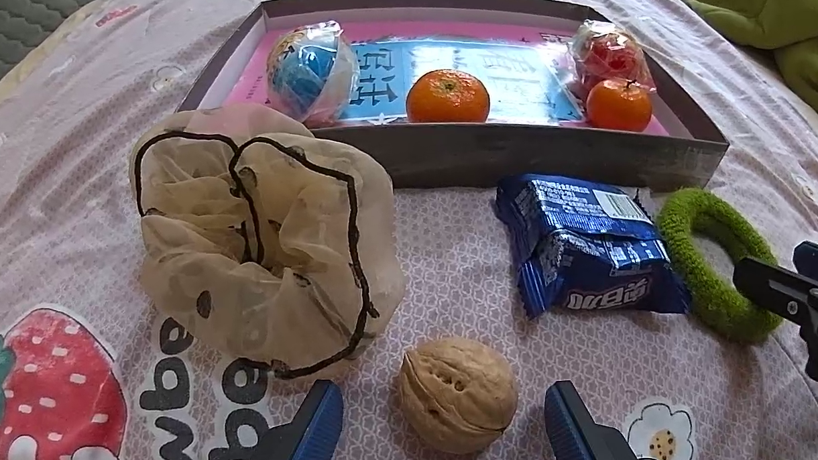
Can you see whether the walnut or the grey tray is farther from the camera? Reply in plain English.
the grey tray
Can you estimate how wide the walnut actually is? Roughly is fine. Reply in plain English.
Somewhere near 35 mm.
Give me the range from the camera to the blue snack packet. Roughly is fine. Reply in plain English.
The camera is 135 mm from the blue snack packet.
